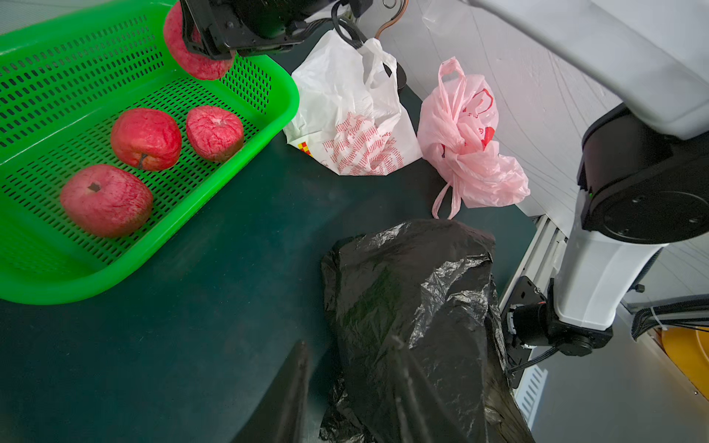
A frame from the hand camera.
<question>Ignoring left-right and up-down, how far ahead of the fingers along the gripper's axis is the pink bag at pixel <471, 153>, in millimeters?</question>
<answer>Around 327 millimeters forward.</answer>
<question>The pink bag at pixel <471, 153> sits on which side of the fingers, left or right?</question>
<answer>Right!</answer>
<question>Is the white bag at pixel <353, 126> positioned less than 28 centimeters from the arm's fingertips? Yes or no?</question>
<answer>no</answer>
